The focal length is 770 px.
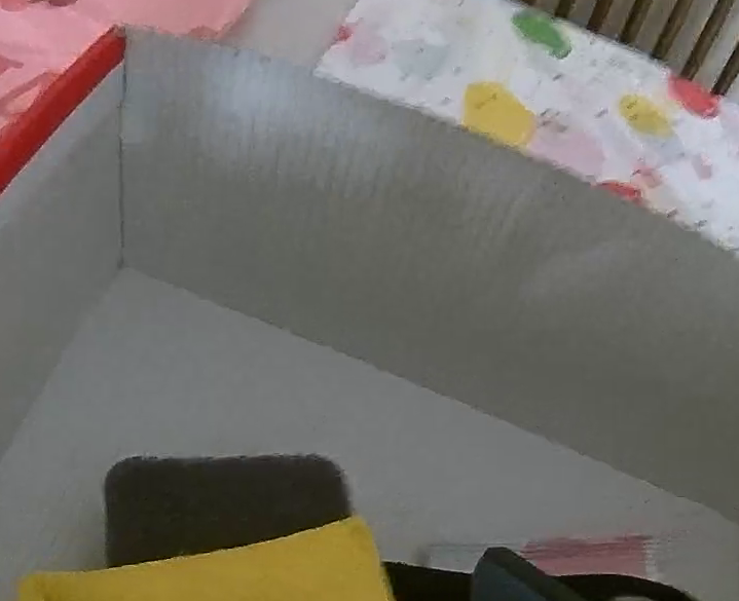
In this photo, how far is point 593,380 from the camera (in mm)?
246

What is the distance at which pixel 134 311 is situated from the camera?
0.264 m

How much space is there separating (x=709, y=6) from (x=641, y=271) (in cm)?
95.6

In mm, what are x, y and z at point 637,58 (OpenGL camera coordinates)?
(183, 162, -478)

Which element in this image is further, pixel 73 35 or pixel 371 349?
pixel 73 35

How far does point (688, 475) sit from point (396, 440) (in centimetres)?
11.1

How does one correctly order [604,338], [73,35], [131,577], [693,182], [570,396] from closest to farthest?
[131,577], [604,338], [570,396], [73,35], [693,182]

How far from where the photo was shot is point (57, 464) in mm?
223

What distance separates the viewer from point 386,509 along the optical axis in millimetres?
242

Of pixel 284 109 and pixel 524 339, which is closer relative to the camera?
pixel 284 109

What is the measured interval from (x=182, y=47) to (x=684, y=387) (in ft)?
0.605

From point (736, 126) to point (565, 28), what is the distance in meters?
0.129

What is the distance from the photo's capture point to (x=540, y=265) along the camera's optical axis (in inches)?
8.76

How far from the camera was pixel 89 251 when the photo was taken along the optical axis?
0.776ft

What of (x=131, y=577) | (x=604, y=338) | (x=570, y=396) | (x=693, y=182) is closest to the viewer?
(x=131, y=577)

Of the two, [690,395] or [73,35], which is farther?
[73,35]

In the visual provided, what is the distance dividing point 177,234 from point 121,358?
4.6 centimetres

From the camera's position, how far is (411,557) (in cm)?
23.4

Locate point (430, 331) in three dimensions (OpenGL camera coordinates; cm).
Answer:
(2.0, -1.0, -25.4)

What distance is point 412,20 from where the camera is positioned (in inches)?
16.85

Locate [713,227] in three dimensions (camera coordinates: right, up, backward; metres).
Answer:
(0.186, 0.041, -0.384)

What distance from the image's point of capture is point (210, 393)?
25.2 centimetres

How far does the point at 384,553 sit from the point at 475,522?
0.111 feet
